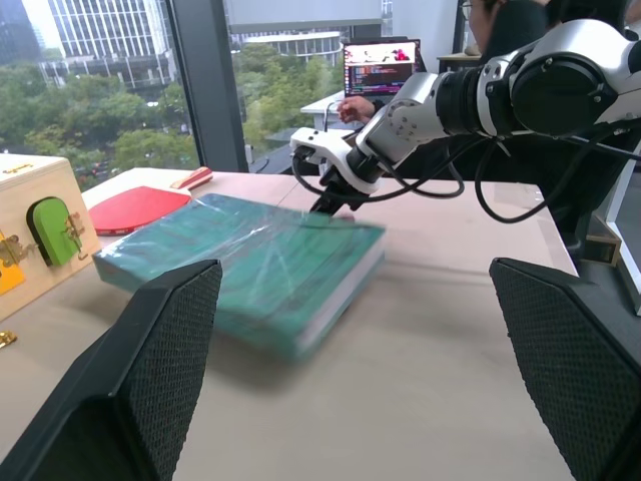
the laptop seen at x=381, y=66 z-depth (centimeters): 115.4
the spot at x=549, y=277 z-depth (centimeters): 8.2
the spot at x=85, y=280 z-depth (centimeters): 41.7
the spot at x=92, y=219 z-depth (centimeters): 52.6
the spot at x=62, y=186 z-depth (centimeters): 40.0
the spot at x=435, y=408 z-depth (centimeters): 26.8
